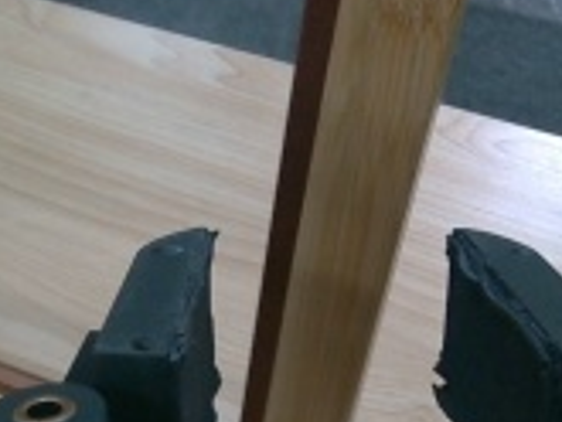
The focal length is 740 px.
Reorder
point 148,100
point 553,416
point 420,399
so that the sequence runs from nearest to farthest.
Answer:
point 553,416 < point 420,399 < point 148,100

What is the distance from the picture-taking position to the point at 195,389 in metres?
0.078

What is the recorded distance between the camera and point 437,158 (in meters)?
0.367

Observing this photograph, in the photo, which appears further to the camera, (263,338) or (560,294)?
(263,338)

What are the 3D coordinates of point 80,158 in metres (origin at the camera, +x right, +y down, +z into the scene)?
(-0.099, -0.026, 0.365)

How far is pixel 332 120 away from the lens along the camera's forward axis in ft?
0.412

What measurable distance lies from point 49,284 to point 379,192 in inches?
8.79

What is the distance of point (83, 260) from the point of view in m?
0.324

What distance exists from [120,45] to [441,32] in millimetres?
335

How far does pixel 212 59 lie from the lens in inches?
16.37

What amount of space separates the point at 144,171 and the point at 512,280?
291mm

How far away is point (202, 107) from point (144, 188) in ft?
0.204

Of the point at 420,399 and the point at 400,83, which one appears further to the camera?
the point at 420,399

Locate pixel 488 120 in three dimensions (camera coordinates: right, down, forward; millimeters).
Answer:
(107, -46, 385)

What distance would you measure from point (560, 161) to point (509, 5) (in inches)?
52.09

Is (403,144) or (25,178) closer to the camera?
(403,144)

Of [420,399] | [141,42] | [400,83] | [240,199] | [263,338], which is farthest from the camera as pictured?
[141,42]

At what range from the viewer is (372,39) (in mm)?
118

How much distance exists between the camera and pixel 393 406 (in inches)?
11.03

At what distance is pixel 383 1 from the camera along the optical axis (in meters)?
0.116

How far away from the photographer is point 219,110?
388 millimetres

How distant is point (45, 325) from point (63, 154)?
0.099 metres

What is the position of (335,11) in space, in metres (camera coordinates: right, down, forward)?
(0.009, -0.031, 0.119)
